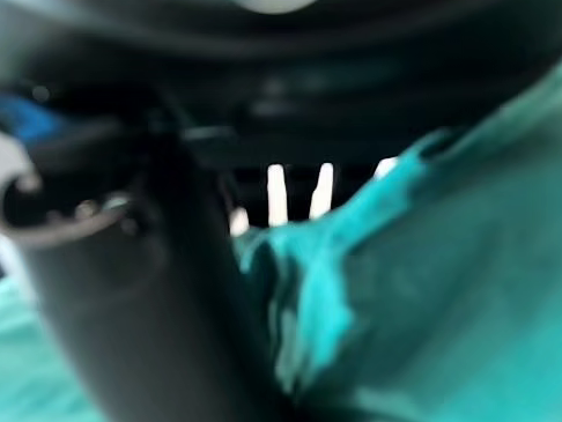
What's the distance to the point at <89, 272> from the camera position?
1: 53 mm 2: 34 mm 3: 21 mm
1: 53 mm
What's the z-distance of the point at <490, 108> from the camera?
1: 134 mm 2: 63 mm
2: 63 mm
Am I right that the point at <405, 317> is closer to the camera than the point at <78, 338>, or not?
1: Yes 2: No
2: No
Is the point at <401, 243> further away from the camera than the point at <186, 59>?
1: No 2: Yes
2: Yes
